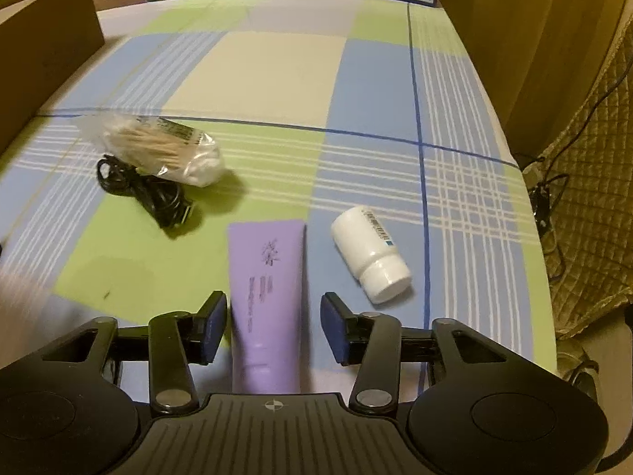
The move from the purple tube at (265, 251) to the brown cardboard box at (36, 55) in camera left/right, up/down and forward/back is 0.262 m left, 0.196 m up and 0.137 m forward.
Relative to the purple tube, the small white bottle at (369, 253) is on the right in the image.
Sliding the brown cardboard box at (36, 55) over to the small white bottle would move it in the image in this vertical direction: down.
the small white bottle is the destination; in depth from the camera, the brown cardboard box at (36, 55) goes closer
